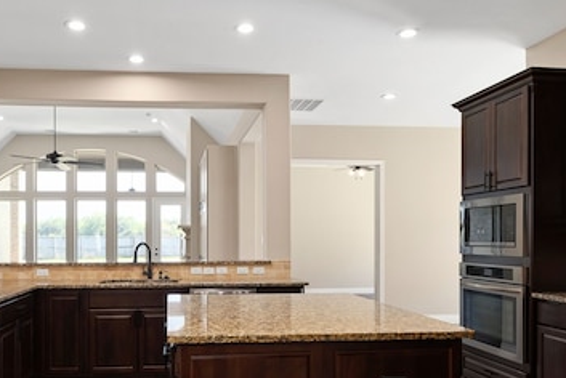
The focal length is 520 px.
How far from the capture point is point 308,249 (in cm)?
1054

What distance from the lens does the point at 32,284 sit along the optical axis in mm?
4382

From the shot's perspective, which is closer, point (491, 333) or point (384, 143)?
point (491, 333)

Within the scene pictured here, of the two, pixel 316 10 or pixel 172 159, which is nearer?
pixel 316 10

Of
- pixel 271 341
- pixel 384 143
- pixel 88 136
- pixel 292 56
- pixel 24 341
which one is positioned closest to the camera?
pixel 271 341

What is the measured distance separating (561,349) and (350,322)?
6.56 feet

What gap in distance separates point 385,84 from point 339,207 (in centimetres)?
526

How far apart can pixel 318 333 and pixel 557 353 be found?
2.29m

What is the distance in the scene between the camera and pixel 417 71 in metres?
5.36

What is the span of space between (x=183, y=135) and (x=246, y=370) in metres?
7.32

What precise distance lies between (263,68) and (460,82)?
2.18m

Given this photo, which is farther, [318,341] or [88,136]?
[88,136]

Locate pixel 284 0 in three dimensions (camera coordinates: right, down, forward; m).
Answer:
(-0.01, -1.24, 3.63)

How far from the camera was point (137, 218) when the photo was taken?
415 inches

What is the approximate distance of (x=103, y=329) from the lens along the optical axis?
4.18 m

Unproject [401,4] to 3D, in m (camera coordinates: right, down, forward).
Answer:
(0.78, -1.24, 3.82)

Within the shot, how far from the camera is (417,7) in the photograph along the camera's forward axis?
12.8ft

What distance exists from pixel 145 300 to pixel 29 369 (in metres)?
1.09

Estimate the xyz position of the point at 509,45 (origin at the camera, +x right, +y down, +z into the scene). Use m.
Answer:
(1.84, -1.17, 4.78)

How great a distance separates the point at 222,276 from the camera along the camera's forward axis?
4891 millimetres

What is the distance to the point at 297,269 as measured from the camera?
10527 millimetres

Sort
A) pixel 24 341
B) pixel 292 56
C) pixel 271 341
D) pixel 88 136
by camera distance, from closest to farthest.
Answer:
1. pixel 271 341
2. pixel 24 341
3. pixel 292 56
4. pixel 88 136

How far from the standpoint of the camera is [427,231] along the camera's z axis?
25.2 feet
